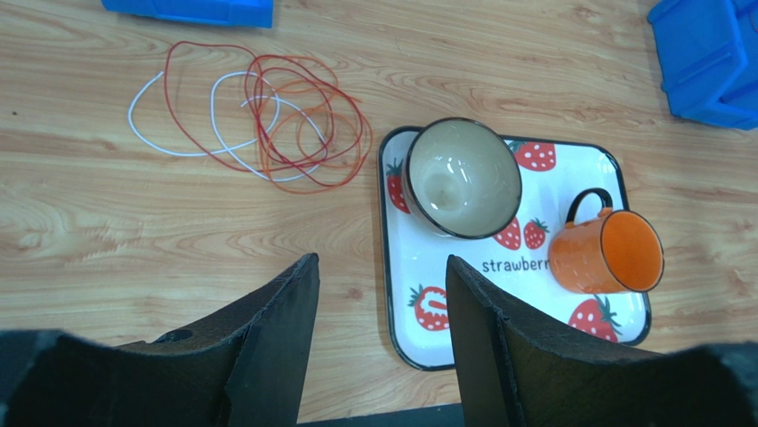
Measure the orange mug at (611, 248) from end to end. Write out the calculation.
True size ≈ 10.3 cm
Endpoints: (588, 293), (632, 211)
Size in pixels = √((632 − 588)² + (293 − 211)²) = 93 px
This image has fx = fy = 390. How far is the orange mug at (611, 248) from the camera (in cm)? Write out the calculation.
Distance = focal length × true size ÷ size in pixels = 390 × 10.3 ÷ 93 = 43.2 cm
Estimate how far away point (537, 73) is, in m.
0.554
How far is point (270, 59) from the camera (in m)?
0.429
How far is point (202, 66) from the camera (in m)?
0.402
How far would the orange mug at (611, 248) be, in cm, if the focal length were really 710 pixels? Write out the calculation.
Distance = focal length × true size ÷ size in pixels = 710 × 10.3 ÷ 93 = 78.6 cm
